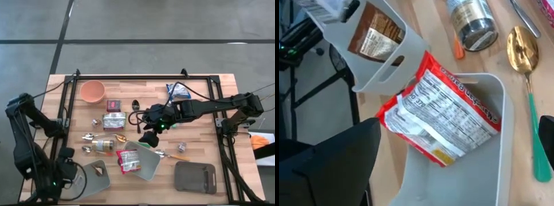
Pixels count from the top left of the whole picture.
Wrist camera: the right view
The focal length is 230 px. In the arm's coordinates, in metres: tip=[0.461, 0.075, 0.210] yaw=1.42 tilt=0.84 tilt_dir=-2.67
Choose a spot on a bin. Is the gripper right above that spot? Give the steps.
Bin: pixel (373, 45)
Where the gripper would land: (543, 146)
Offset right in the picture: about -0.206 m
Offset up in the picture: about 0.150 m
Picture right, in the arm's axes = (cos(yaw), sin(yaw)) = (cos(1.42), sin(1.42)) = (0.150, 0.989)
Picture up, in the arm's axes = (-sin(yaw), cos(yaw)) = (-0.989, 0.150)
Move = offset right * picture right + offset up * picture up = -0.206 * (0.150, 0.989) + 0.150 * (-0.989, 0.150) = (-0.179, -0.181) m
Target = tip + move = (0.461, 0.075) + (-0.179, -0.181) = (0.282, -0.106) m
Distance to move = sqrt((-0.179)^2 + (-0.181)^2) = 0.255 m
Lined up (within 0.02 m)? 0.255 >= 0.02, so no
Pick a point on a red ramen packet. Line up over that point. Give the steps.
Red ramen packet: pixel (439, 115)
Where the gripper would land: (543, 146)
Offset right in the picture: about -0.102 m
Offset up in the picture: about 0.036 m
Picture right, in the arm's axes = (cos(yaw), sin(yaw)) = (cos(1.42), sin(1.42)) = (0.150, 0.989)
Picture up, in the arm's axes = (-sin(yaw), cos(yaw)) = (-0.989, 0.150)
Move = offset right * picture right + offset up * picture up = -0.102 * (0.150, 0.989) + 0.036 * (-0.989, 0.150) = (-0.051, -0.095) m
Target = tip + move = (0.461, 0.075) + (-0.051, -0.095) = (0.410, -0.020) m
Distance to move = sqrt((-0.051)^2 + (-0.095)^2) = 0.108 m
Already lined up (within 0.02 m)? 0.108 >= 0.02, so no
